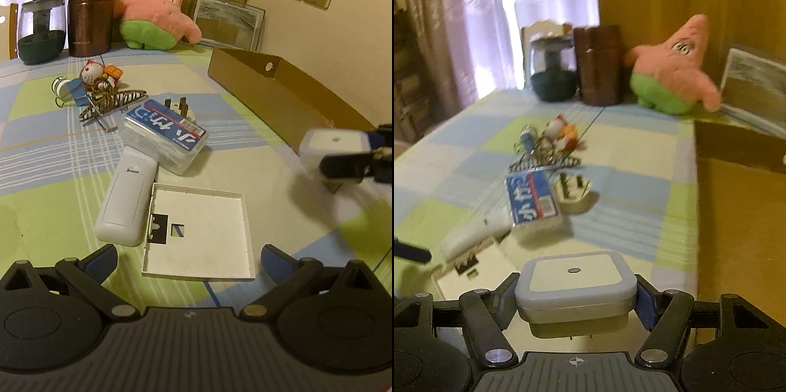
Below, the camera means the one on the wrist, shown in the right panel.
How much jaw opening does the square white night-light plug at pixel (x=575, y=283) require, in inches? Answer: Just about 2.0 in.
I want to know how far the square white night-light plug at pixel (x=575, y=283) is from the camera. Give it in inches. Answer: It's about 4.5 in away.
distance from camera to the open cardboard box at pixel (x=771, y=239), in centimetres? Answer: Somewhere near 25.4 cm.
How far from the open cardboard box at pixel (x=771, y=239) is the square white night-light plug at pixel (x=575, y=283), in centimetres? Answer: Roughly 27.4 cm.
